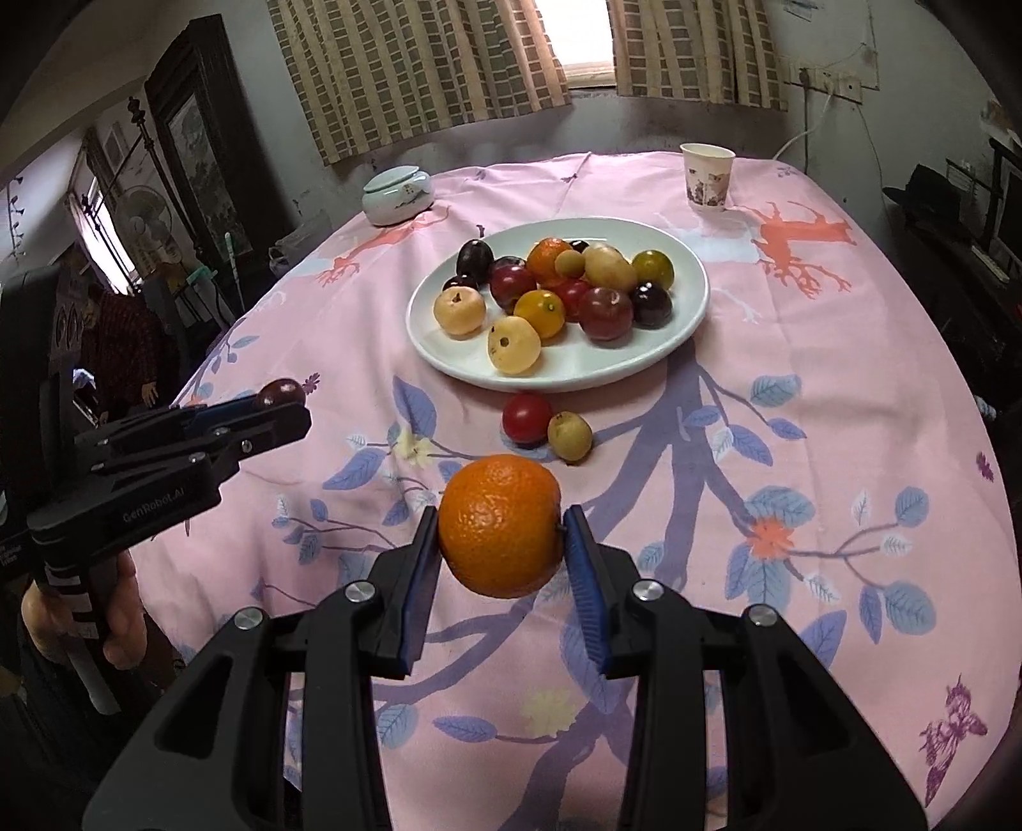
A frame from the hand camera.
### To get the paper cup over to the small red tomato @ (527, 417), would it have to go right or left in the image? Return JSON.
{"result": "left"}

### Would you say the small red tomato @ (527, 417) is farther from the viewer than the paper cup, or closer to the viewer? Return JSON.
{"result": "closer"}

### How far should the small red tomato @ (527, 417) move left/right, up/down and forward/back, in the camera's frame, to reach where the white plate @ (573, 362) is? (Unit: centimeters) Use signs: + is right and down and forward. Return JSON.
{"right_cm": 3.6, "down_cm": -4.0, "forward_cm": 4.3}

